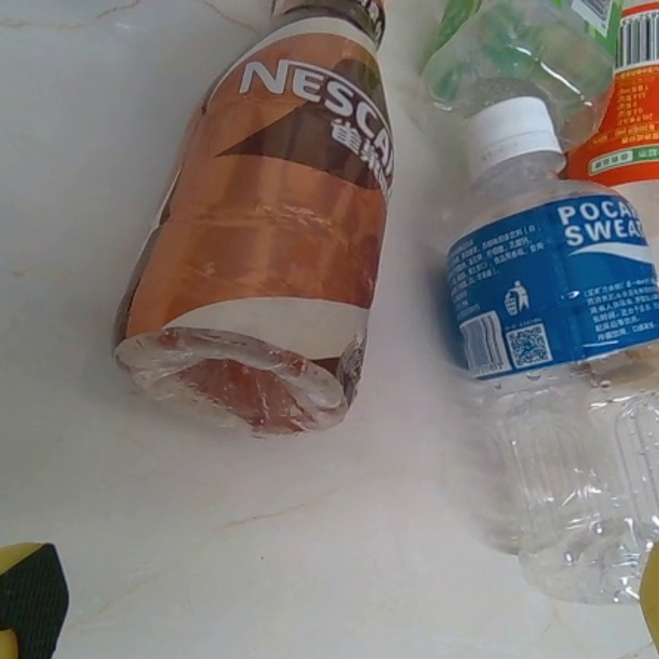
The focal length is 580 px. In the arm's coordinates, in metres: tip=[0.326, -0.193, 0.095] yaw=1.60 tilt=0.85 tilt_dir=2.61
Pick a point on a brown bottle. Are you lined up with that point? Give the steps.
Brown bottle: at (268, 222)
Going straight down, the gripper lands at: (202, 541)
Offset right in the image ≈ -0.009 m (measured parallel to the ground, though from here the point appears right of the landing spot)
Offset up in the image ≈ 0.066 m
Image right, in the arm's axes = (cos(yaw), sin(yaw)) = (cos(1.60), sin(1.60)) = (-0.029, 1.000)
Image up, in the arm's axes = (-sin(yaw), cos(yaw)) = (-1.000, -0.029)
Move = offset right × image right + offset up × image up = -0.009 × (-0.029, 1.000) + 0.066 × (-1.000, -0.029) = (-0.066, -0.011) m
Target = tip + move = (0.326, -0.193) + (-0.066, -0.011) = (0.260, -0.204) m
Length of the move = √((-0.066)² + (-0.011)²) = 0.067 m
Lined up (within 0.02 m)? 0.067 ≥ 0.02, so no
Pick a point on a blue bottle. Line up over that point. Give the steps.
Blue bottle: at (563, 341)
Going straight down, the gripper lands at: (202, 541)
Offset right in the image ≈ 0.087 m
Offset up in the image ≈ 0.054 m
Image right, in the arm's axes = (cos(yaw), sin(yaw)) = (cos(1.60), sin(1.60)) = (-0.029, 1.000)
Image up, in the arm's axes = (-sin(yaw), cos(yaw)) = (-1.000, -0.029)
Move = offset right × image right + offset up × image up = 0.087 × (-0.029, 1.000) + 0.054 × (-1.000, -0.029) = (-0.057, 0.085) m
Target = tip + move = (0.326, -0.193) + (-0.057, 0.085) = (0.269, -0.108) m
Length of the move = √((-0.057)² + 0.085²) = 0.102 m
Already lined up (within 0.02 m)? 0.102 ≥ 0.02, so no
